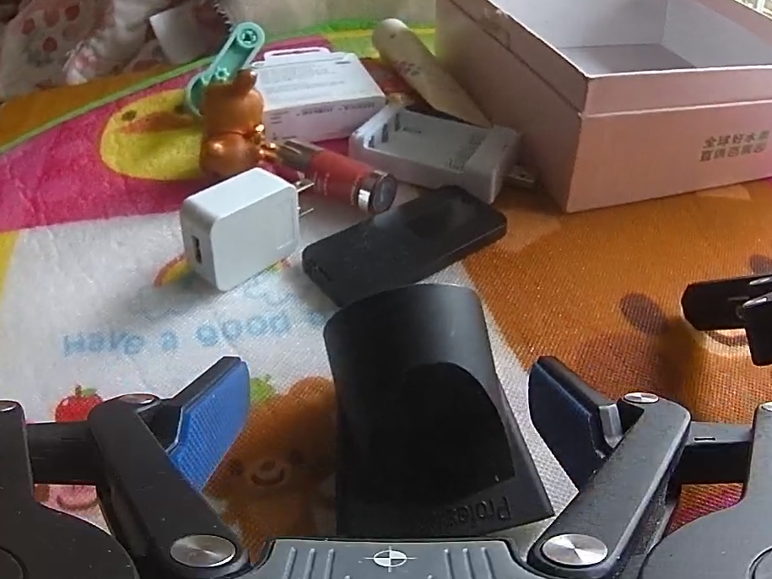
### If a text caption were centered exactly between the white charger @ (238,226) and the black phone, on which side of the caption would the black phone be: right or left?
right

### In the camera's image, would moving the white charger straight to the right head it toward the black phone?
yes

### If only the right half of the picture were kept, would the teal handle-shaped toy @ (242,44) be cropped out?
yes

### Subtracting the camera distance of the teal handle-shaped toy from that of the white charger, is the result positive or negative?
negative

